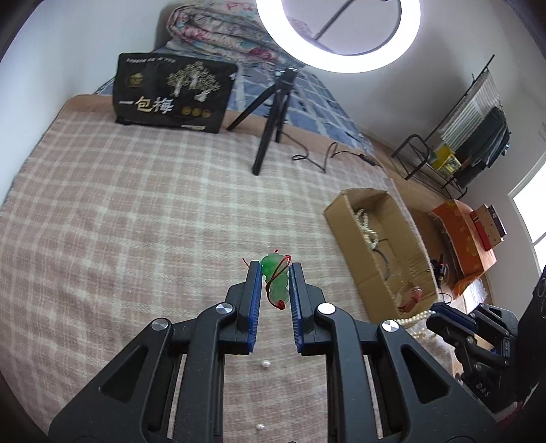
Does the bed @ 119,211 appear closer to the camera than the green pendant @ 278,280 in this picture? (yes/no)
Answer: No.
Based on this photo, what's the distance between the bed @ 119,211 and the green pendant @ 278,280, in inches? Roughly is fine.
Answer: 10 inches.
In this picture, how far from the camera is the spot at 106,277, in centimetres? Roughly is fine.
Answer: 18 centimetres.
